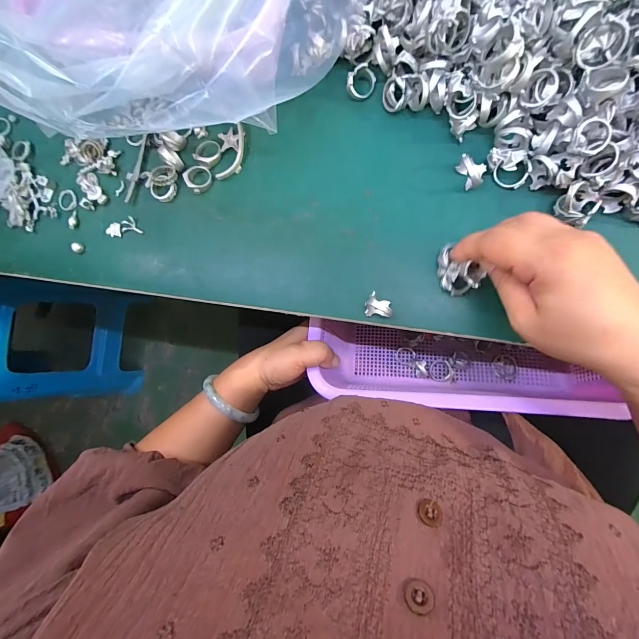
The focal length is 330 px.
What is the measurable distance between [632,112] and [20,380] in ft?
3.49

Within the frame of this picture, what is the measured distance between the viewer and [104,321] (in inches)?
36.11

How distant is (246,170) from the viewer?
1.001 ft

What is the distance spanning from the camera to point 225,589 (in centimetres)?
14.5

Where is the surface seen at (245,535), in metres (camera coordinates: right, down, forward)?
(-0.036, 0.104, 0.160)

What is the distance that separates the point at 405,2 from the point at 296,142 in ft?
0.42

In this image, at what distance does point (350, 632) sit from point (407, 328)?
7.66 inches

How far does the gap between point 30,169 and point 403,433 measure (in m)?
0.43

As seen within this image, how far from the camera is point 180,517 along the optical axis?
0.17 m

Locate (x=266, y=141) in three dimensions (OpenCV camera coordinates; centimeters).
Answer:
(-4.8, -16.2, 30.2)

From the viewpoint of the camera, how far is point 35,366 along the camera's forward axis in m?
0.98

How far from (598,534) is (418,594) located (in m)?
0.10

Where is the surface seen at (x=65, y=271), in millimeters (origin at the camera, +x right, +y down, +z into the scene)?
(-250, -47, 327)

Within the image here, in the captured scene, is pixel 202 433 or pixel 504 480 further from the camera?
pixel 202 433

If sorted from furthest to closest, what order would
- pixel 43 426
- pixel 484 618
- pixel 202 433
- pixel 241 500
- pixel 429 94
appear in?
pixel 43 426 > pixel 202 433 > pixel 429 94 > pixel 241 500 > pixel 484 618

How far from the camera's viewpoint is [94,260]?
0.32 metres

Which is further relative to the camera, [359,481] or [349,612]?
[359,481]

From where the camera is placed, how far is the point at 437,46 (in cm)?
25.3

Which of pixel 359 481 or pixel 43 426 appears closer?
pixel 359 481

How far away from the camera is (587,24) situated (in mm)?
210

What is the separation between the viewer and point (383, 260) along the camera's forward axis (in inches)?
11.07

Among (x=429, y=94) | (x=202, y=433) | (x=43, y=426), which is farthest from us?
(x=43, y=426)

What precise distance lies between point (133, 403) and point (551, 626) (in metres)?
1.21
